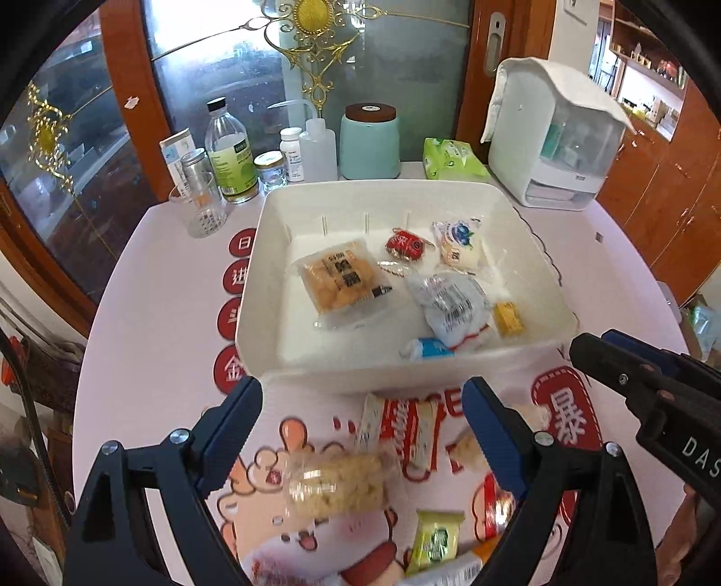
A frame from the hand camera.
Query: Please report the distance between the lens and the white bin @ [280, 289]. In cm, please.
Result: About 33.1 cm
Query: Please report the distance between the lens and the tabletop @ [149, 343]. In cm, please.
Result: About 29.8 cm
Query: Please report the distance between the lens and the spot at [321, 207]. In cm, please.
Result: About 35.4 cm
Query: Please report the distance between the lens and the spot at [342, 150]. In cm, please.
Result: About 43.4 cm
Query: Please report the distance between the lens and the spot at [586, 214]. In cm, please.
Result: About 46.8 cm
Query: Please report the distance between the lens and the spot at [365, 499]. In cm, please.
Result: About 19.2 cm
